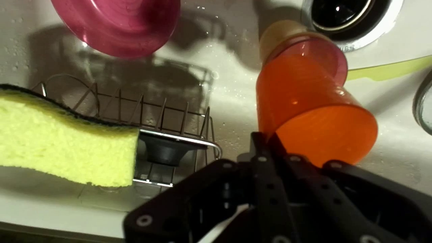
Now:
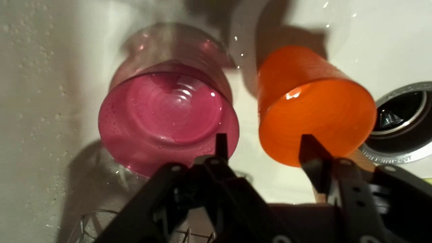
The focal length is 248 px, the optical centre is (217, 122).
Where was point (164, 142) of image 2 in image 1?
[123, 31]
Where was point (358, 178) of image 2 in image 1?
on the gripper
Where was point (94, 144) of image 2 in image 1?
[55, 29]
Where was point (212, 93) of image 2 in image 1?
out of view
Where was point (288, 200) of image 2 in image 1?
[250, 99]
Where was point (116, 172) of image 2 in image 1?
[82, 67]
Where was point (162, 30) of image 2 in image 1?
out of view
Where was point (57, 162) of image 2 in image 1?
[13, 24]
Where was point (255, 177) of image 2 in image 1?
[215, 73]
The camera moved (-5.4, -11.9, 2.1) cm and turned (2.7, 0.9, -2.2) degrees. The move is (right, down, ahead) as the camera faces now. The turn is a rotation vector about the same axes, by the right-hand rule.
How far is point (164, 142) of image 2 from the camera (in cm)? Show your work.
In image 1: (123, 31)
Lens distortion: small
With the camera's turn undone = (123, 31) rotated by (-2.7, -0.9, 2.2) degrees = (123, 40)
Shift in y = 40 - 142 = -102 px
Pixels from centre = 40 - 122 = -82 px
Depth = (focal length · move down - pixels from centre · move ahead) / shift = (248 · (-11.9) - (-82) · 2.1) / (-102) = (-2951.2 - (-172.2)) / (-102) = -2779 / (-102) = 27.2 cm
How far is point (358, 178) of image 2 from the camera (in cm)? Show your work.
In image 1: it moves with the camera, so can't triangulate
Depth by eye ≈ 10.5 cm
